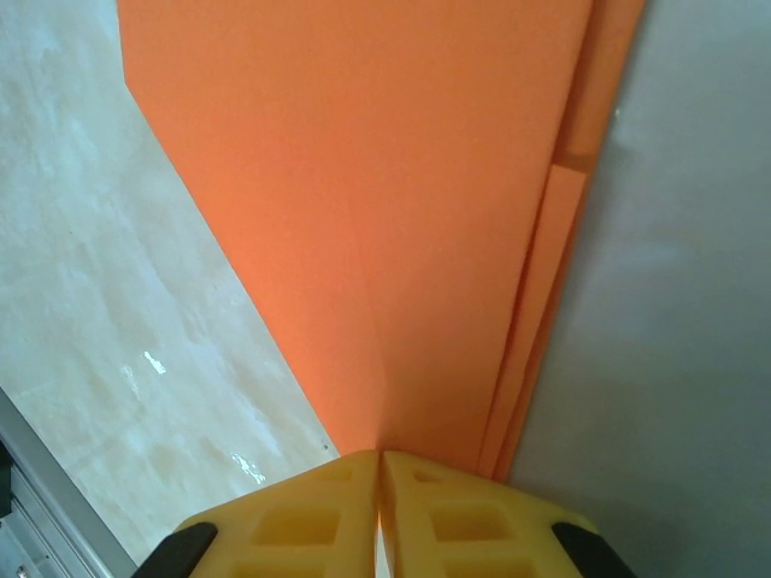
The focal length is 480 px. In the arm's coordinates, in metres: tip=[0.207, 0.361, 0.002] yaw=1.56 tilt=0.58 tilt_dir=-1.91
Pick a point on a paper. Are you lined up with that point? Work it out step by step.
Paper: pixel (398, 181)
Going straight down, the gripper lands at: (389, 473)
Error right in the picture: about 0.005 m
Error up in the picture: about 0.056 m
Picture right, in the arm's axes = (cos(yaw), sin(yaw)) = (cos(1.56), sin(1.56)) = (0.011, 1.000)
Picture up, in the arm's axes = (-sin(yaw), cos(yaw)) = (-1.000, 0.011)
Move = error right * picture right + error up * picture up = 0.005 * (0.011, 1.000) + 0.056 * (-1.000, 0.011) = (-0.056, 0.006) m
Goal = tip + move = (0.207, 0.361) + (-0.056, 0.006) = (0.151, 0.367) m
Distance to move = sqrt((-0.056)^2 + 0.006^2) = 0.056 m
Lined up (within 0.02 m)? 0.056 >= 0.02, so no
